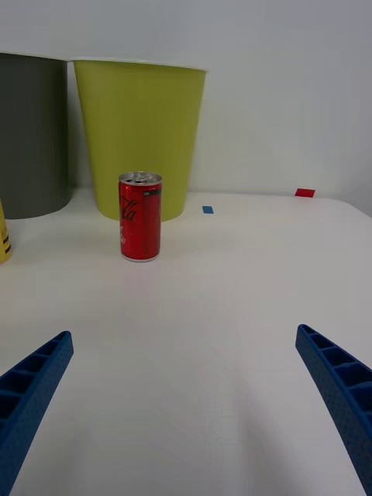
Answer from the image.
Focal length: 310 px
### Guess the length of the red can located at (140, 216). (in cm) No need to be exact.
11 cm.

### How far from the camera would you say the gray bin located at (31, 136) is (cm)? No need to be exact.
44 cm.

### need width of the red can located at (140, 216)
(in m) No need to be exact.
0.05 m.

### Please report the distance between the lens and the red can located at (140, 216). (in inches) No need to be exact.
14 in.

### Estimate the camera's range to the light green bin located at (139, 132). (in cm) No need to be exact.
42 cm.

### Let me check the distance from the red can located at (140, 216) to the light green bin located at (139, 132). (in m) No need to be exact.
0.14 m.

